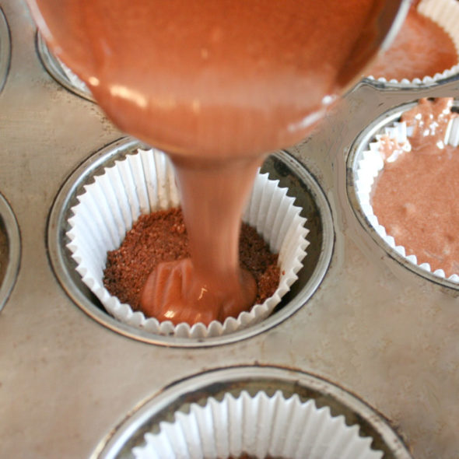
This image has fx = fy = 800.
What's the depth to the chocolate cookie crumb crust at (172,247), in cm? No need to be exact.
22 centimeters

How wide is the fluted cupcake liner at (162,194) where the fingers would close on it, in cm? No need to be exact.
6 centimeters

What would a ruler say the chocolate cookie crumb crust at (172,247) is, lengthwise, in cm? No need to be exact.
5 centimeters

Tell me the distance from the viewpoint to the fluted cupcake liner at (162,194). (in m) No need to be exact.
0.23 meters

